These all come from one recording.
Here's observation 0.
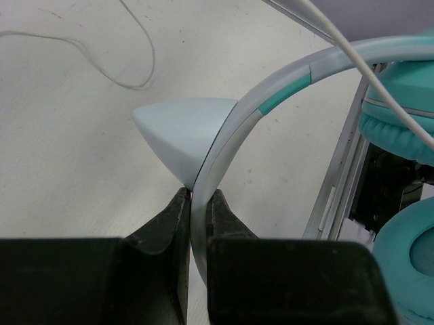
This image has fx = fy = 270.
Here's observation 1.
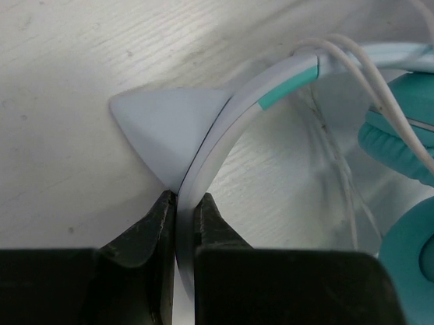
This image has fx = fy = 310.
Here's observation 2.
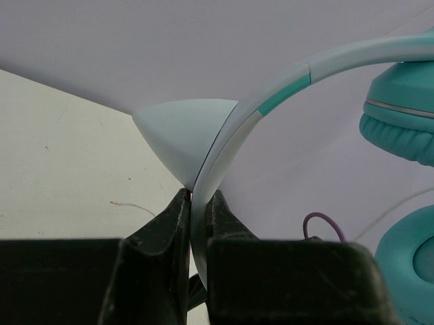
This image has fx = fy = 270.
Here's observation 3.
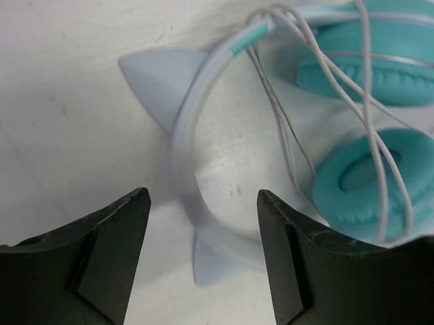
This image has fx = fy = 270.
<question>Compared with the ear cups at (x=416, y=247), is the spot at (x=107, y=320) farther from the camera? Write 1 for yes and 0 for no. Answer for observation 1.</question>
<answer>0</answer>
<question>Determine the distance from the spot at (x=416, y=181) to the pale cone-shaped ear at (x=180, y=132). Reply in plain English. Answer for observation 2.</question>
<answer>I'd say 83.0 centimetres.</answer>
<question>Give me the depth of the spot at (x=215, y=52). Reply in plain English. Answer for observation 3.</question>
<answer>Approximately 17.3 centimetres.</answer>
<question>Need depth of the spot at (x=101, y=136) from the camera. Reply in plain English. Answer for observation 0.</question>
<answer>34.2 centimetres or so.</answer>
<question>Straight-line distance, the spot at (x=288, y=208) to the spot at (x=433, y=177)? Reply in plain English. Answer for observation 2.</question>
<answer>40.9 centimetres</answer>
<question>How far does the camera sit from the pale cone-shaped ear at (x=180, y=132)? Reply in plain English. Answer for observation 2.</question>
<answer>Depth: 12.0 centimetres.</answer>
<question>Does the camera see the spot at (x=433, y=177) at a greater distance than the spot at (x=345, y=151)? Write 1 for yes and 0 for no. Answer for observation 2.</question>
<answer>0</answer>
